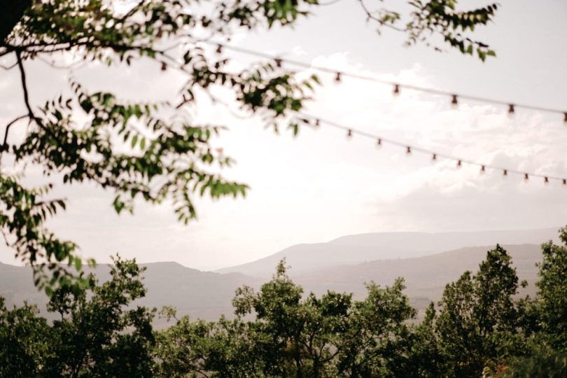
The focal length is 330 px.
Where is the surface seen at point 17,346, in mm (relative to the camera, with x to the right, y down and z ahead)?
(-12743, 7539, 15992)

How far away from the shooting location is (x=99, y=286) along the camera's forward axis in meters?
17.5

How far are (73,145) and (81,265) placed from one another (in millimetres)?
1863

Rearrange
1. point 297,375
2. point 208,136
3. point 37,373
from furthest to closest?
point 297,375 → point 37,373 → point 208,136

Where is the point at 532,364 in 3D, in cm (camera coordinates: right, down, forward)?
(797, 561, 1067)

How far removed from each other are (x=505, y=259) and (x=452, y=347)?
7.66 metres

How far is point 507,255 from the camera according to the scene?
24875mm

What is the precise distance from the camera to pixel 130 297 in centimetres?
1806

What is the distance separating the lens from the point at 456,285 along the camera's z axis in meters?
25.9

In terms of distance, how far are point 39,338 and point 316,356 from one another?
50.3 feet

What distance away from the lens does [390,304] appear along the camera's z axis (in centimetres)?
2111

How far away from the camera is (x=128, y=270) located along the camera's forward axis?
18172mm

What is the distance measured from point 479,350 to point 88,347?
2549 cm

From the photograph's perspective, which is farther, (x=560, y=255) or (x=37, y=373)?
(x=560, y=255)

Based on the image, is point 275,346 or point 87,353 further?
point 275,346

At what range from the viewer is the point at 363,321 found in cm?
2073

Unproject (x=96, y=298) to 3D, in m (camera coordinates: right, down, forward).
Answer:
(-9.93, 5.81, 17.67)

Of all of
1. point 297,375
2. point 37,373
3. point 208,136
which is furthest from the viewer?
point 297,375

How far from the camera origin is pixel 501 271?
24891 mm

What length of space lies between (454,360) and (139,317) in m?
22.0

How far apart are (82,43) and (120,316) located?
58.0 feet

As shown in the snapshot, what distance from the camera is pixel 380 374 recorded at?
20.9m

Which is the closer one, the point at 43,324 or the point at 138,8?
the point at 138,8
